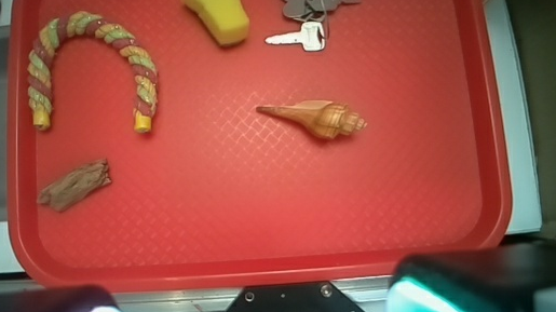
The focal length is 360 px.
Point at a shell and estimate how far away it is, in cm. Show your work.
Position in the image: (322, 117)
Edges: (310, 100), (310, 133)
Size in pixels = 133 - 100 = 33 px
Physical size: about 2.7 cm
Distance = focal length * physical size / size in pixels = 360 * 2.7 / 33 = 29.5 cm
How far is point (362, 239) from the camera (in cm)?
29.4
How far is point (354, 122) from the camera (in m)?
0.268
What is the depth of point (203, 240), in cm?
28.9
